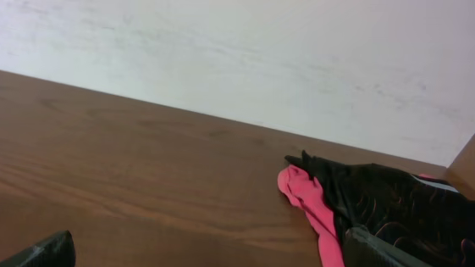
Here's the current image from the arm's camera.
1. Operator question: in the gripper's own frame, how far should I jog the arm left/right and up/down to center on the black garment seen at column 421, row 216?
right 31 cm, then down 18 cm
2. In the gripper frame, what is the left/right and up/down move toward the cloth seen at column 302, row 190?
right 14 cm, then down 15 cm
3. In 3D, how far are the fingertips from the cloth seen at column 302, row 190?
about 33 cm
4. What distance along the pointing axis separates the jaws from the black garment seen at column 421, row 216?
about 25 cm
